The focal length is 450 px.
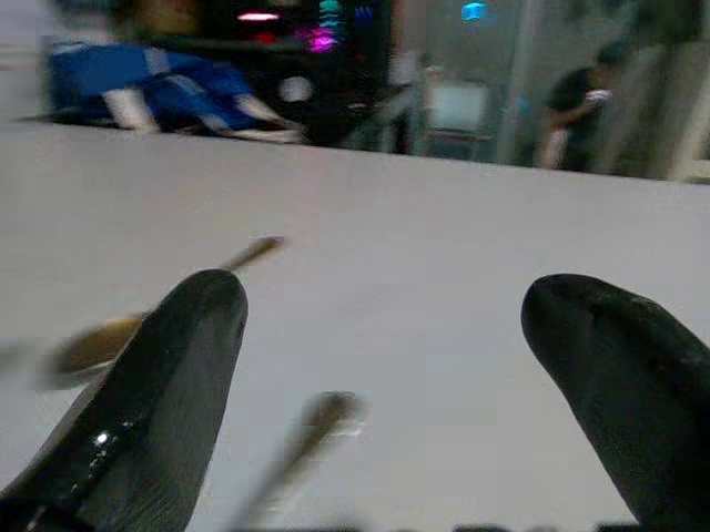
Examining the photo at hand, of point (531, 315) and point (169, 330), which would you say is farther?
point (531, 315)

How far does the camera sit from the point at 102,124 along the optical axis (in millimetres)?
858

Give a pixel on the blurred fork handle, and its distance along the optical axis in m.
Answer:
(311, 432), 0.201 m

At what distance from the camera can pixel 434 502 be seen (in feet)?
0.569

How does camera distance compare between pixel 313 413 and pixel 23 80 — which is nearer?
pixel 313 413

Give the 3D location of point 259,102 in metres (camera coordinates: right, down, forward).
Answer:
(-0.202, -0.333, 0.939)

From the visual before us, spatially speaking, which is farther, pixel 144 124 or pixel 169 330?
pixel 144 124

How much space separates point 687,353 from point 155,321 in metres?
0.083

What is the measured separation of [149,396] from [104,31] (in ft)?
4.022

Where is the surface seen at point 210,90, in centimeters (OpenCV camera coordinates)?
(-28.1, -33.0, 86.4)

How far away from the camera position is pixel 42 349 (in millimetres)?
244

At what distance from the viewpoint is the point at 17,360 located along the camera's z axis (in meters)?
0.236

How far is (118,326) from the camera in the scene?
0.264m

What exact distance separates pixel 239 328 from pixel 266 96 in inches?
36.40

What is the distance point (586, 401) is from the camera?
8.5 cm

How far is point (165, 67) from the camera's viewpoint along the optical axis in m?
0.828

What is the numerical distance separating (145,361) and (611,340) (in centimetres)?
7.5

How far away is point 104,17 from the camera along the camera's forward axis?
3.329 ft
